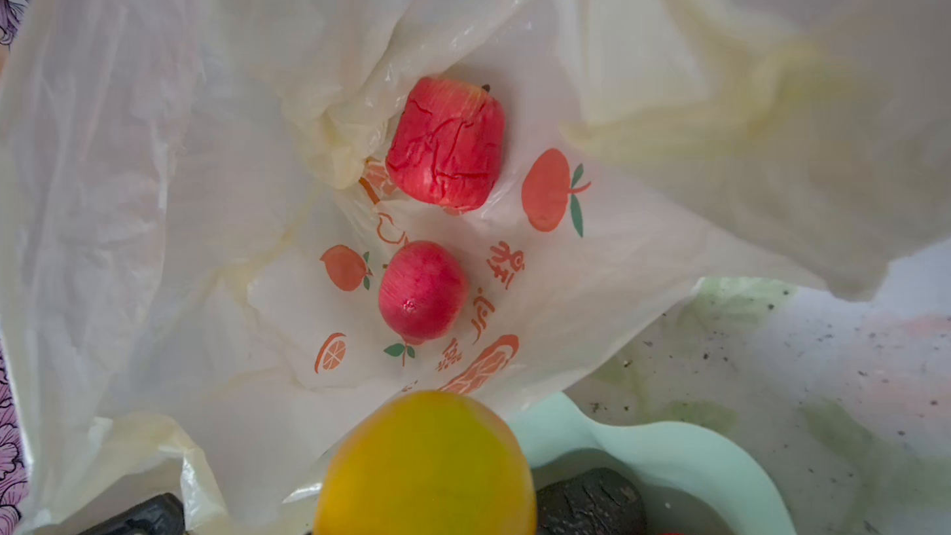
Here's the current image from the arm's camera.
Operator: To get the mango to the apple, which way does it have to go in the frame: down or up?
Robot: up
Operator: Is the width of the apple smaller than 0.89 in?
Robot: no
Operator: For the wrinkled red fruit located at (447, 145) to reach the apple, which vertical direction in the image does it need to move?
Robot: down
